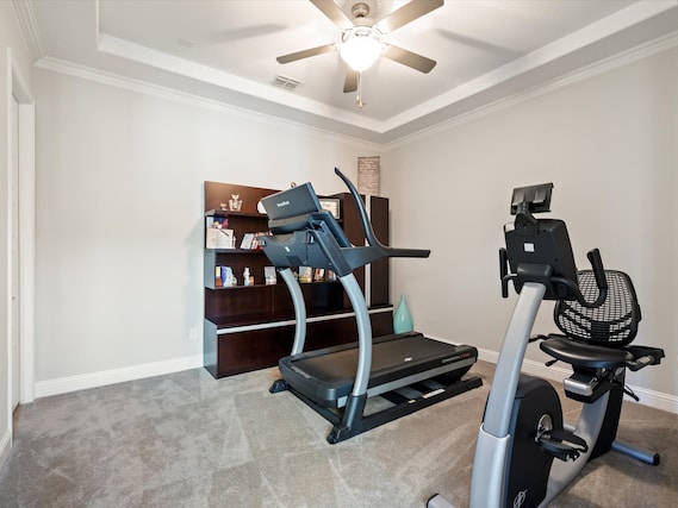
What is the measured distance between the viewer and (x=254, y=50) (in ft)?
9.61

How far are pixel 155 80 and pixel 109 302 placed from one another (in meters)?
2.09

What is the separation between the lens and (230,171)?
12.0ft

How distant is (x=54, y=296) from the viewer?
276 centimetres

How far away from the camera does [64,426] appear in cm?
221

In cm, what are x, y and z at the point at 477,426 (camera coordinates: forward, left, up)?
(230, -94, -117)

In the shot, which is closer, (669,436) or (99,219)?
(669,436)

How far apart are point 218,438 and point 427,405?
1.50 metres

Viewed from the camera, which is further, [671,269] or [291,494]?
[671,269]

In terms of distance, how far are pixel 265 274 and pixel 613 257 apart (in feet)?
10.7

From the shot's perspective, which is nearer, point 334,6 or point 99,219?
point 334,6

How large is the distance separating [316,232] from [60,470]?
188cm

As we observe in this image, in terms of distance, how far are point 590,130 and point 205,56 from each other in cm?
345

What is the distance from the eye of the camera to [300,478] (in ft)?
5.71

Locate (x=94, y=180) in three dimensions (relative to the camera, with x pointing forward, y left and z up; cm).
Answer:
(294, 216, 65)

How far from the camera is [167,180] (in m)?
3.29

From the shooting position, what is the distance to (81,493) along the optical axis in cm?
161

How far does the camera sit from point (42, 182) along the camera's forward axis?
2.73 meters

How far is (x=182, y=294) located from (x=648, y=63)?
4.45m

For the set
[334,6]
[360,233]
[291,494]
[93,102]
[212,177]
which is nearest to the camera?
[291,494]

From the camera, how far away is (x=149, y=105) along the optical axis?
3.19 meters

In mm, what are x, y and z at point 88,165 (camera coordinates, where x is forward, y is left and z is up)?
(2915, 2194, 773)

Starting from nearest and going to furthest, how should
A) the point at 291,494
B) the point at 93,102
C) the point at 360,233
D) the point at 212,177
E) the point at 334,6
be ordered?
the point at 291,494
the point at 334,6
the point at 93,102
the point at 212,177
the point at 360,233
